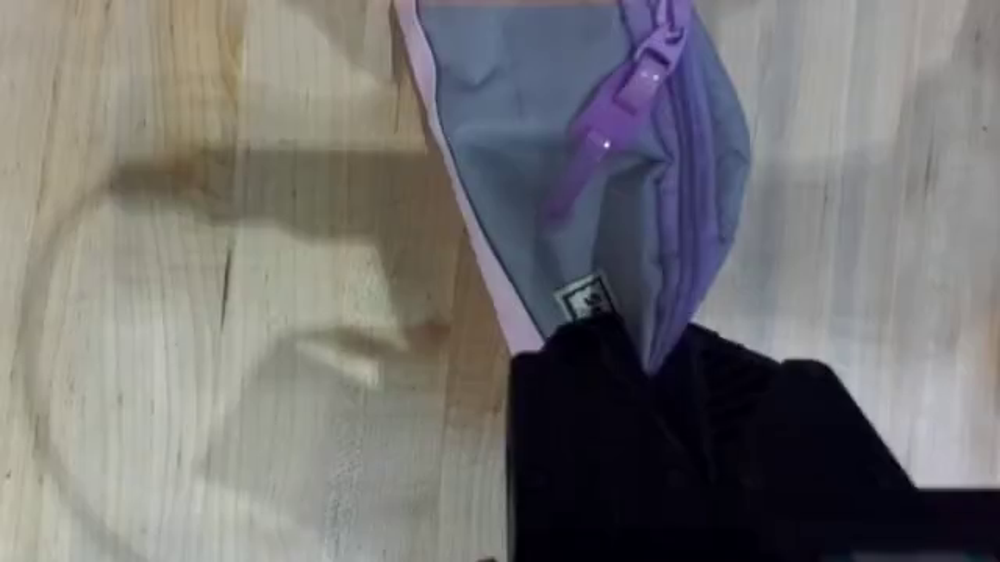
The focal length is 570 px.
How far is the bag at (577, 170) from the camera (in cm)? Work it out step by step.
Actual size ≈ 9.3 cm
Edge pixels: (460, 205), (743, 123)
Apparent size = sqrt((743 - 460)^2 + (205 - 123)^2) = 295 px
Depth = focal length * actual size / apparent size = 570 * 9.3 / 295 = 18.0 cm
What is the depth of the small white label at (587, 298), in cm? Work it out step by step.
Actual size ≈ 1.7 cm
Edge pixels: (563, 310), (609, 289)
Apparent size = sqrt((609 - 563)^2 + (310 - 289)^2) = 51 px
Depth = focal length * actual size / apparent size = 570 * 1.7 / 51 = 19.0 cm
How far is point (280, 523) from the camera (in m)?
0.232
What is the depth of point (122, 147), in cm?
21.5
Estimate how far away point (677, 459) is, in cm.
12.7
